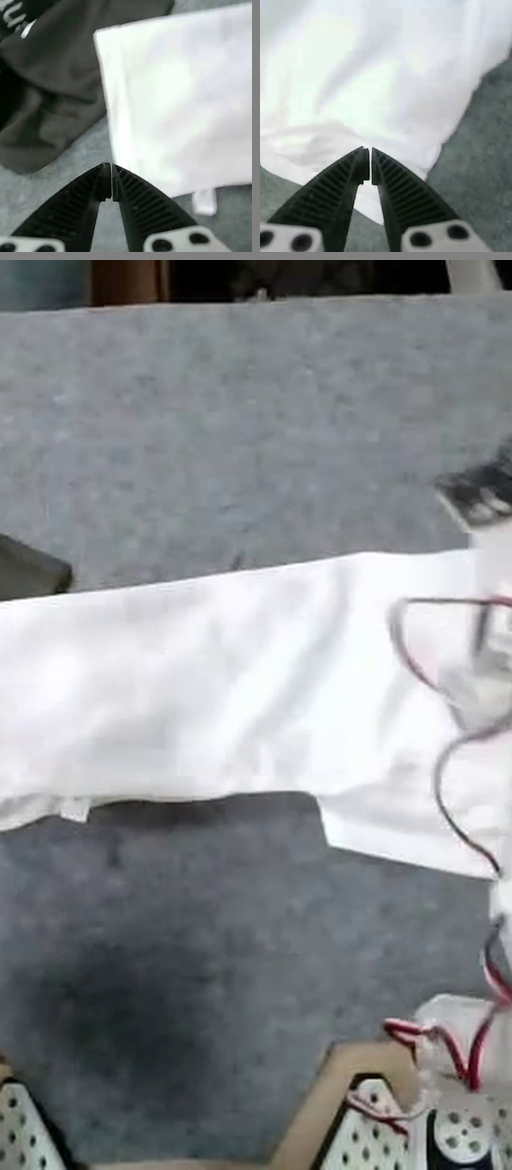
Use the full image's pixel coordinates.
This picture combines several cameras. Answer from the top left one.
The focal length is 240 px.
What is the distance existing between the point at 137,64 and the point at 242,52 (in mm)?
90

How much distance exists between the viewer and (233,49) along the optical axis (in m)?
0.20

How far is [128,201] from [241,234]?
0.479ft

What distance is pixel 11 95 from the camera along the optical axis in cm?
18.7

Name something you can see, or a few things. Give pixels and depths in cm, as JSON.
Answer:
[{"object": "small tag", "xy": [204, 202], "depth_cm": 19.9}]

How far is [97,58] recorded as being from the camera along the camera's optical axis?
8.12 inches

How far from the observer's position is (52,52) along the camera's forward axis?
7.66 inches

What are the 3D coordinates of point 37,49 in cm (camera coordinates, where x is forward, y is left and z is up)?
(18.5, 6.9, 6.0)

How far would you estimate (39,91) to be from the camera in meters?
0.20

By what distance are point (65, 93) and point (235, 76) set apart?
0.14m

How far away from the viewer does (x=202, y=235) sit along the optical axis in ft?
0.25

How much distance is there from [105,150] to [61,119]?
4.6 cm

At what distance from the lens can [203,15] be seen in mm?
207

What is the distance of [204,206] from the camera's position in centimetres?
19.8

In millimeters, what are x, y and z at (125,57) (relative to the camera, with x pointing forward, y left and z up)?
(206, 0, 60)
